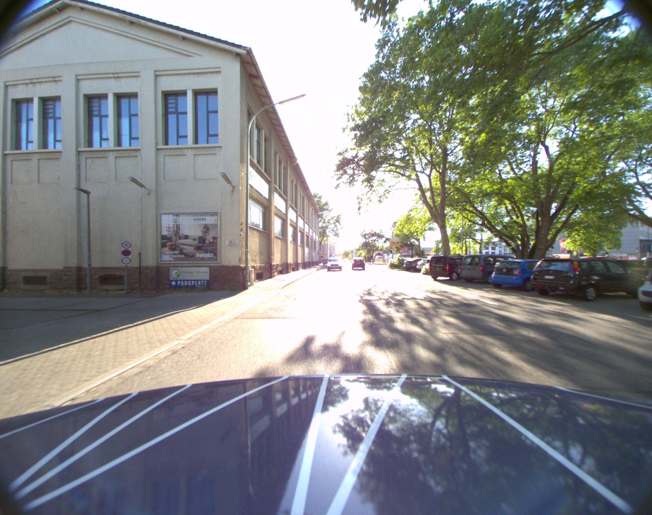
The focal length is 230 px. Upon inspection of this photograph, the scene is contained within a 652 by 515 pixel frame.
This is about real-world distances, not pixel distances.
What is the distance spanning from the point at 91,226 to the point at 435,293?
672 inches

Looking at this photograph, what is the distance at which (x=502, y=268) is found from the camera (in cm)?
1132

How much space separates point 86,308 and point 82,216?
232 inches

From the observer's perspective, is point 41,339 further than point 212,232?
No

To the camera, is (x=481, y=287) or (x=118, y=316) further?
(x=481, y=287)

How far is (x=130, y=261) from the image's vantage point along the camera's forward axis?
36.9ft

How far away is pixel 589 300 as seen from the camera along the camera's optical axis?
8.05m

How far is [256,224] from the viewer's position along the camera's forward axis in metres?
14.1

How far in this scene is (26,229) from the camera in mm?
11641

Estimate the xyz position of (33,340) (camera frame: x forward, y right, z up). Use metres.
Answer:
(5.04, -6.47, -1.77)

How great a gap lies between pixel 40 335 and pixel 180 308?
3216 mm

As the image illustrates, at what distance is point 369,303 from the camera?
826cm

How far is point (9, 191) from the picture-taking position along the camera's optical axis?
11701 mm

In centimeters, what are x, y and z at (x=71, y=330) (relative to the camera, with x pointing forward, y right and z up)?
(578, -646, -178)

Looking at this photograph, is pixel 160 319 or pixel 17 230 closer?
pixel 160 319

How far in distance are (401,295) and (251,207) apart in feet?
31.1

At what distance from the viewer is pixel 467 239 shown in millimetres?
54730

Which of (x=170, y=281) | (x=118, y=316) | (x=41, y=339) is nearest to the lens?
(x=41, y=339)

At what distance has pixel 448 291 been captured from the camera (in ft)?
36.8

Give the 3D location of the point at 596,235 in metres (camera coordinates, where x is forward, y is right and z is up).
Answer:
(39.10, 45.95, 4.20)

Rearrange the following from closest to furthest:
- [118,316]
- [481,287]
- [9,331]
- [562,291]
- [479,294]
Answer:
[9,331]
[118,316]
[562,291]
[479,294]
[481,287]

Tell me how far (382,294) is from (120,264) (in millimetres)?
12374

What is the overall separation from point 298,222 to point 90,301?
1898 cm
